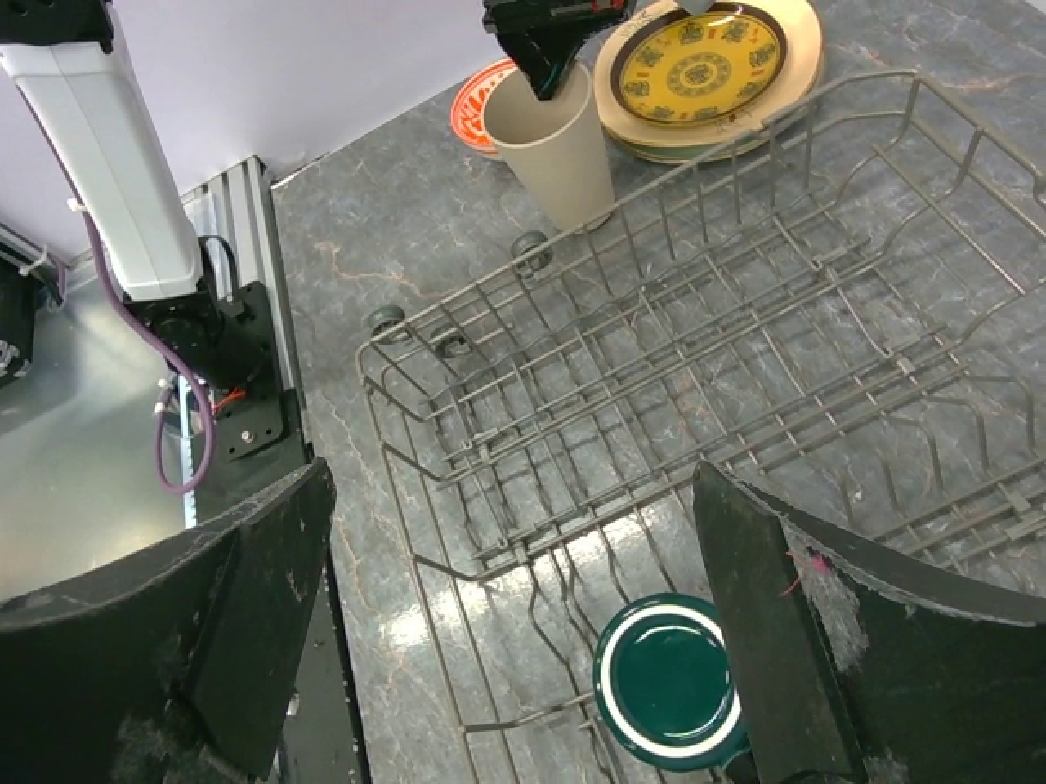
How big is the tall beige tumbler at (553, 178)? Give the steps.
Actual span ≈ 10.7 cm
Edge pixels: (536, 98), (564, 229)
Span in the image = √((564 − 536)² + (229 − 98)²) = 134 px
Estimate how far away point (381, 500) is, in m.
0.52
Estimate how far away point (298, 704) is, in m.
0.47
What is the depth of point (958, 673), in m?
0.06
